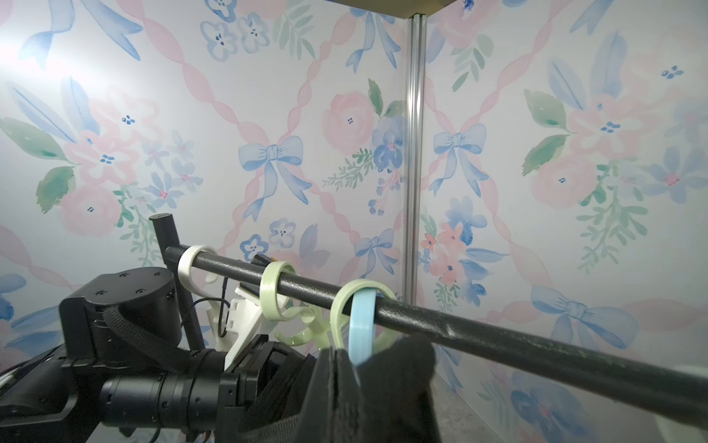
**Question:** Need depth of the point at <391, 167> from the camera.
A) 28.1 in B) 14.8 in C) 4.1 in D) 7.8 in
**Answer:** A) 28.1 in

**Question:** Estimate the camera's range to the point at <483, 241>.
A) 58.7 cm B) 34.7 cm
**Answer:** A) 58.7 cm

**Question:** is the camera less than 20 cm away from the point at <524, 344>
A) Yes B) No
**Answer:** A) Yes

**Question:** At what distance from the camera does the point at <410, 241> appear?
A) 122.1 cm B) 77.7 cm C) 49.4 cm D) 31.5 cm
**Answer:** B) 77.7 cm

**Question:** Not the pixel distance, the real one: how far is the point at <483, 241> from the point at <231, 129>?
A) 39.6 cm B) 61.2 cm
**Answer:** B) 61.2 cm

